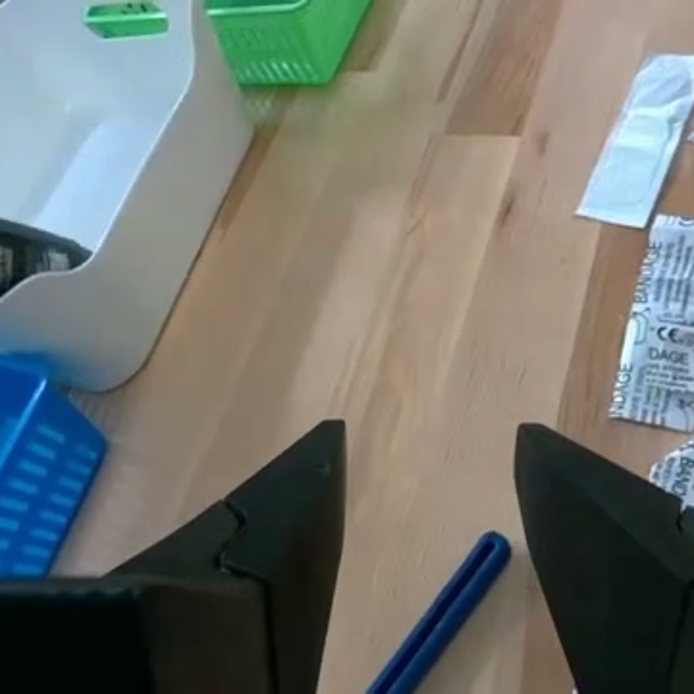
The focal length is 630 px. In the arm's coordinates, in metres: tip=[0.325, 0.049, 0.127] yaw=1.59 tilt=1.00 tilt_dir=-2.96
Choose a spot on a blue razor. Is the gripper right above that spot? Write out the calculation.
Blue razor: pixel (434, 612)
Where the gripper would land: (501, 618)
Error right in the picture ≈ -0.020 m
Error up in the picture ≈ 0.001 m
Picture right, in the arm's axes = (cos(yaw), sin(yaw)) = (cos(1.59), sin(1.59)) = (-0.019, 1.000)
Picture up, in the arm's axes = (-sin(yaw), cos(yaw)) = (-1.000, -0.019)
Move = error right × picture right + error up × picture up = -0.020 × (-0.019, 1.000) + 0.001 × (-1.000, -0.019) = (-0.001, -0.020) m
Target = tip + move = (0.325, 0.049) + (-0.001, -0.020) = (0.324, 0.029) m
Length of the move = √((-0.001)² + (-0.020)²) = 0.02002 m
Lined up (within 0.02 m)? 0.02002 ≥ 0.02, so no
